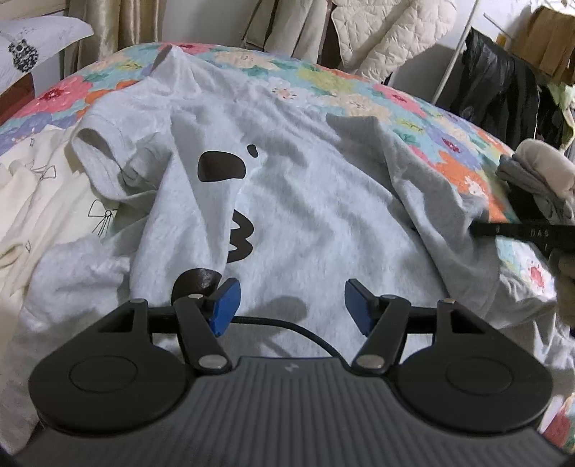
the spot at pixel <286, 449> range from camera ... 36 millimeters
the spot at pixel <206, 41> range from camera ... 1034 millimeters
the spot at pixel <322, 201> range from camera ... 250 millimeters
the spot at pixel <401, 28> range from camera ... 665 millimeters
